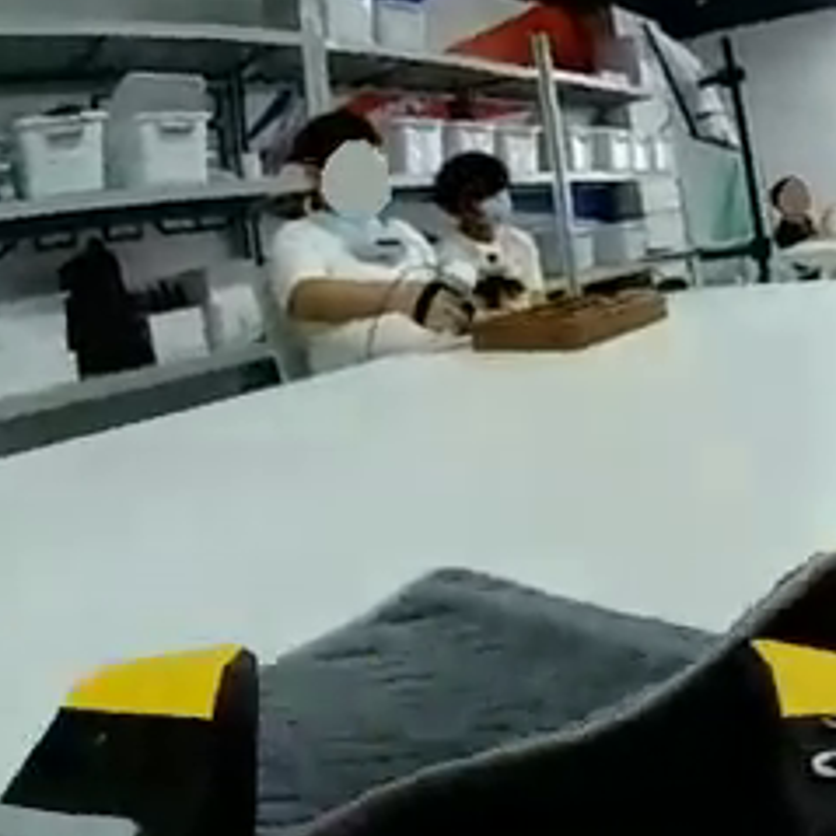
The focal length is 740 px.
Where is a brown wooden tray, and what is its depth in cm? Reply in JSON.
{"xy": [568, 327], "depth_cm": 126.5}
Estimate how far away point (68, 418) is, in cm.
247.0
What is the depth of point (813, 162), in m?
5.61
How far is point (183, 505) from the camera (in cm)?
64.0
